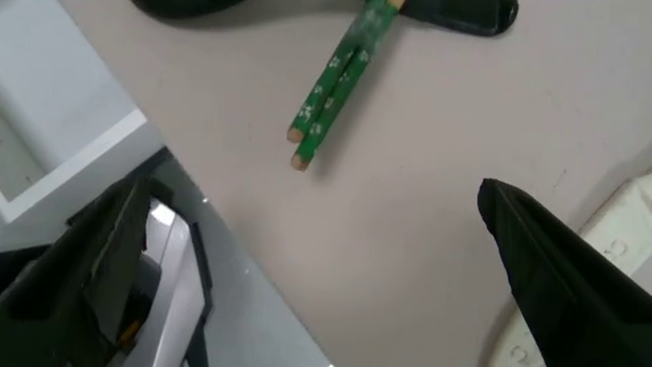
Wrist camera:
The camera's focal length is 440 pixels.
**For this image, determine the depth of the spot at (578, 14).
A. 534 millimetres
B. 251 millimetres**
B

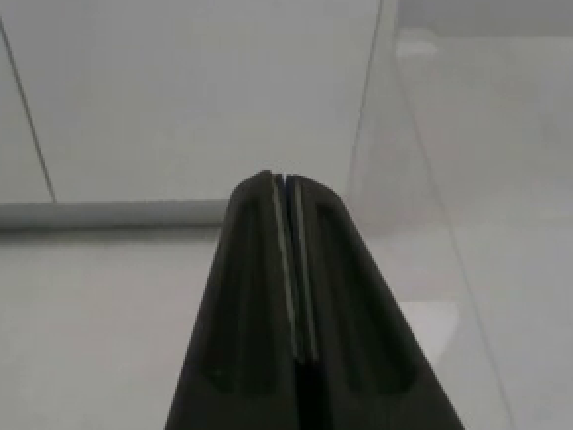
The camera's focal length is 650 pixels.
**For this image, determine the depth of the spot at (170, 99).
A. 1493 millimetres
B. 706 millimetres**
B

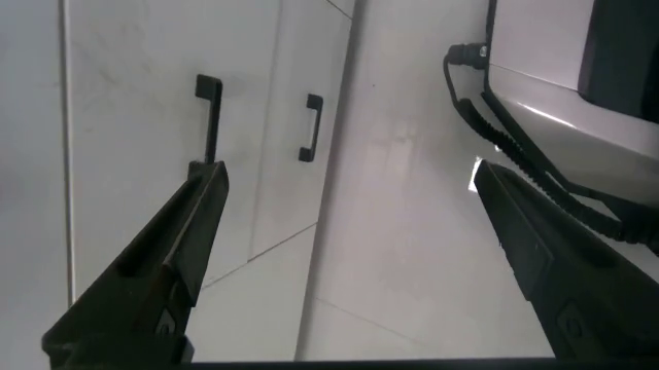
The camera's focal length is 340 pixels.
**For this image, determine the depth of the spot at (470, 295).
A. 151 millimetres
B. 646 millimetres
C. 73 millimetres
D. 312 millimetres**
B

